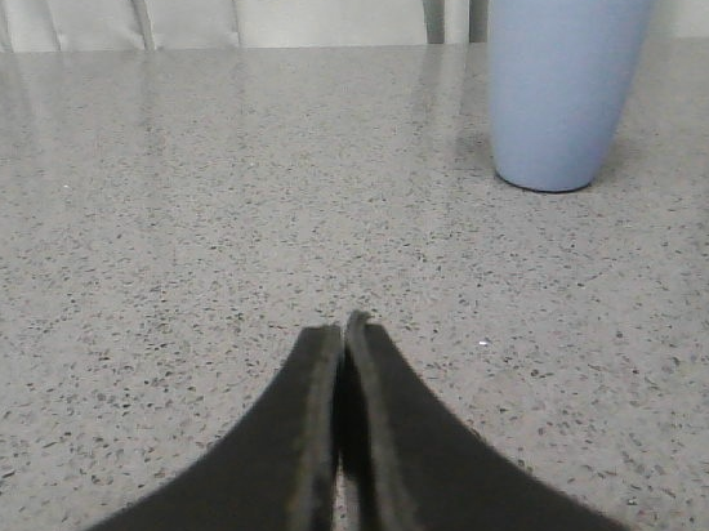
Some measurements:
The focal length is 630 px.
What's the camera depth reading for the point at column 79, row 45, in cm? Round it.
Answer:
About 63 centimetres.
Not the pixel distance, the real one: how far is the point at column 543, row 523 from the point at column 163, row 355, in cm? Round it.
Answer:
About 19 centimetres.
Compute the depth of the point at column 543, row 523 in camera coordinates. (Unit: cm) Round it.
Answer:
About 6 centimetres.
